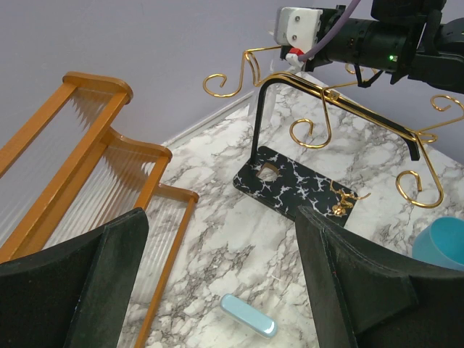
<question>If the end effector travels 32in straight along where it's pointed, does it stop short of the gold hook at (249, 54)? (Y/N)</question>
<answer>N</answer>
